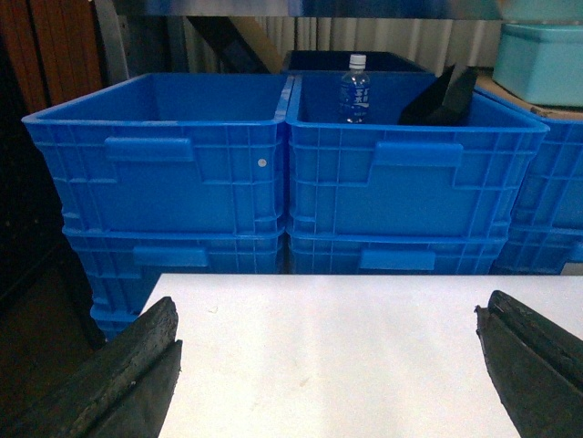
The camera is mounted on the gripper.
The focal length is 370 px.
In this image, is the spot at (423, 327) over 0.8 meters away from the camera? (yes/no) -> no
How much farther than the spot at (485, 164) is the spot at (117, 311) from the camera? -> 0.128 meters
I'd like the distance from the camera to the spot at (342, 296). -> 0.479 meters
